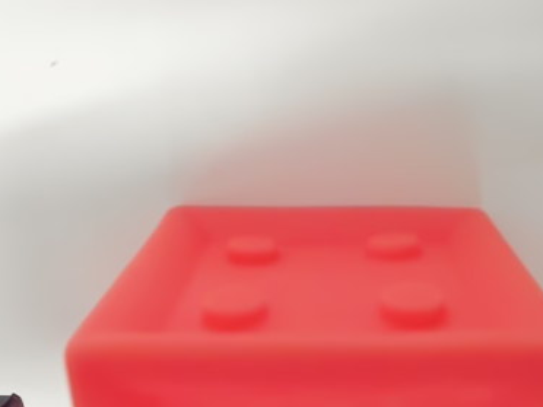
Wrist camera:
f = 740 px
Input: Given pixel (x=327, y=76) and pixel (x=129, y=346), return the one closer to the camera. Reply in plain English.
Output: Pixel (x=129, y=346) is the nearer one.
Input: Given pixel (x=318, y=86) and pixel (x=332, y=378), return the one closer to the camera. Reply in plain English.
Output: Pixel (x=332, y=378) is the nearer one.
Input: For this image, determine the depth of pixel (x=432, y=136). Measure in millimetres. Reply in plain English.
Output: Maybe 123mm.
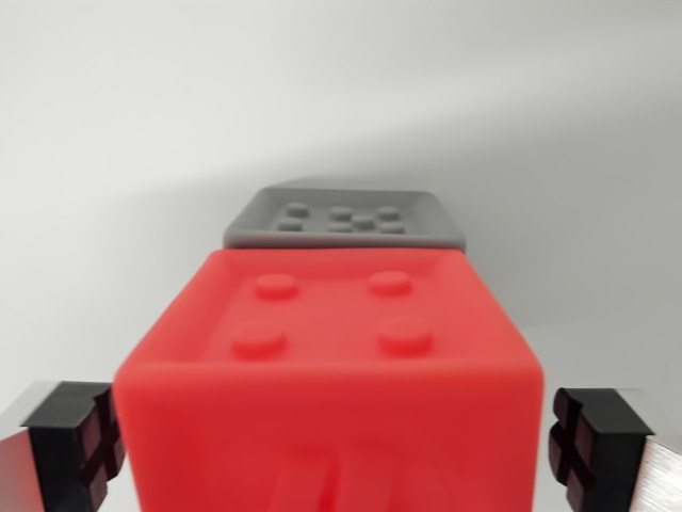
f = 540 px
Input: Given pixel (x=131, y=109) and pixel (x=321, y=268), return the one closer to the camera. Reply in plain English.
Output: Pixel (x=321, y=268) is the nearer one.
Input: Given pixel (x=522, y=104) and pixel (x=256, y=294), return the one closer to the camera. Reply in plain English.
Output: Pixel (x=256, y=294) is the nearer one.
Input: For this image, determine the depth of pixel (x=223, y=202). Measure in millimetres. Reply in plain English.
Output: Maybe 168mm.
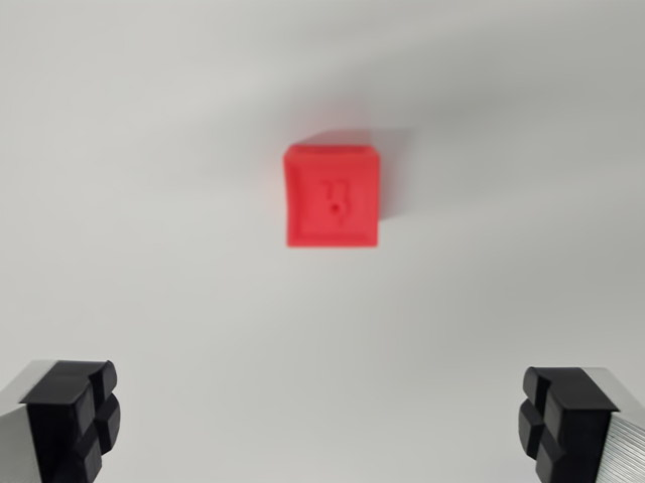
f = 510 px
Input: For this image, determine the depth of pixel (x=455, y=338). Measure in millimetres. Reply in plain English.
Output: Maybe 372mm.
